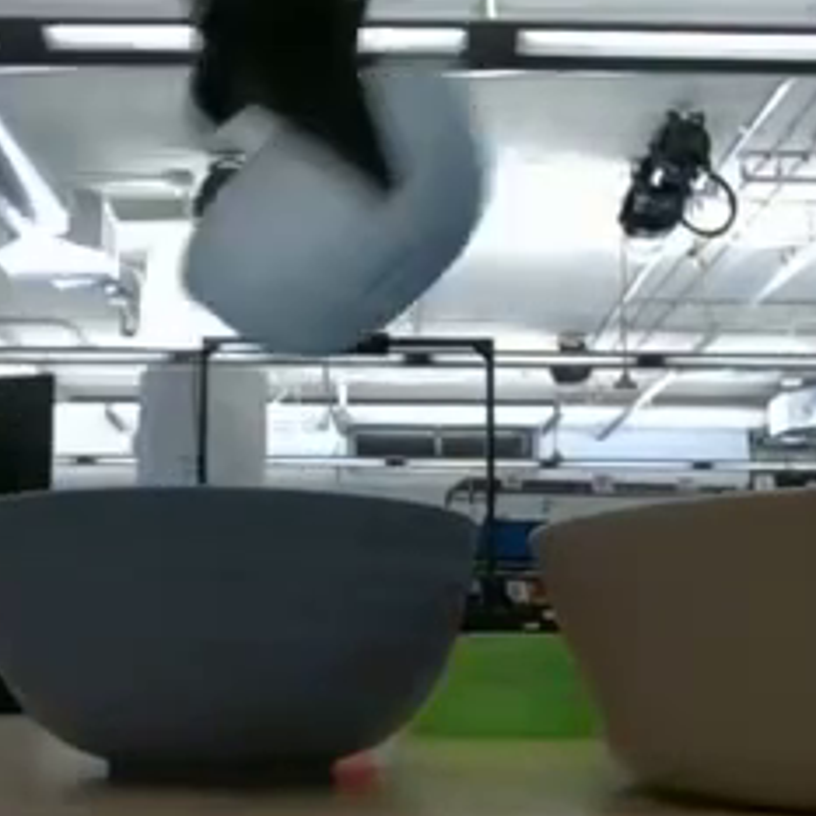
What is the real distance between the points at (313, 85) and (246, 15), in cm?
4.1
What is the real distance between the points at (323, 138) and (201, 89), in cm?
8.5
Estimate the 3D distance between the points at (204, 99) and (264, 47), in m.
0.107
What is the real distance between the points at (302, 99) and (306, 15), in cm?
3.1
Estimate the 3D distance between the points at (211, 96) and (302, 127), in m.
0.065
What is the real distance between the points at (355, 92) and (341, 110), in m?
0.009
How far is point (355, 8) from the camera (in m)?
0.446
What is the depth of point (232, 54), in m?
0.484
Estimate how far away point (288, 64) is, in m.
0.442
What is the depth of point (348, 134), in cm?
46.0
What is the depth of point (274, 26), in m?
0.426
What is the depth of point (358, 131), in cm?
46.1
